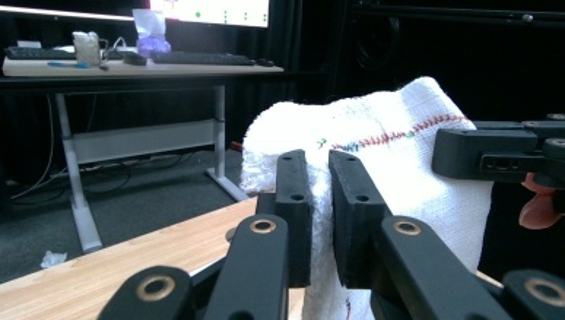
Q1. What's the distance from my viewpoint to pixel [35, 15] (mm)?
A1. 1227 mm

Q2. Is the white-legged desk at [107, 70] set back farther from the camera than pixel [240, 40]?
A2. No

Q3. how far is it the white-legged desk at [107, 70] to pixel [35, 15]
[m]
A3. 0.496 m

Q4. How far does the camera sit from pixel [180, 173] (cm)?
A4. 200.0 cm

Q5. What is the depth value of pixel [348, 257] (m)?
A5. 0.076 m

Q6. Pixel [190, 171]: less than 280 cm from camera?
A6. Yes

